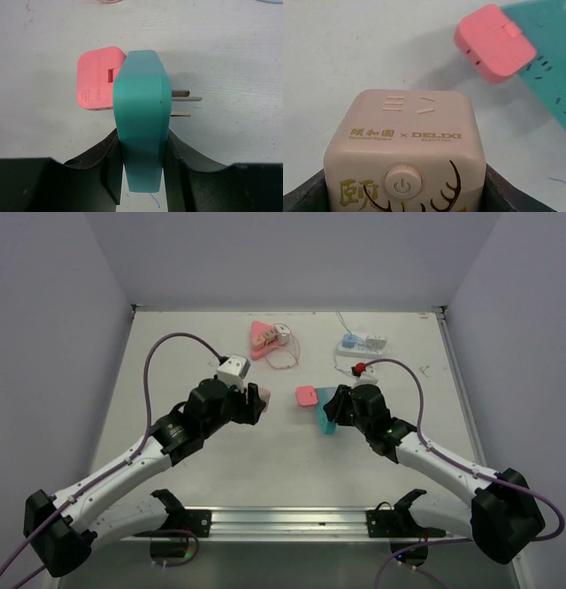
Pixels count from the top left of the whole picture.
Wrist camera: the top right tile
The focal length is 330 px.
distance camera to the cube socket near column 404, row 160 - 106 mm
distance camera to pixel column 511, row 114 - 378 mm
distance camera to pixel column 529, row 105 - 386 mm
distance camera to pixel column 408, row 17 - 385 mm
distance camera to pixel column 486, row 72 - 277 mm
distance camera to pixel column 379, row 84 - 354 mm
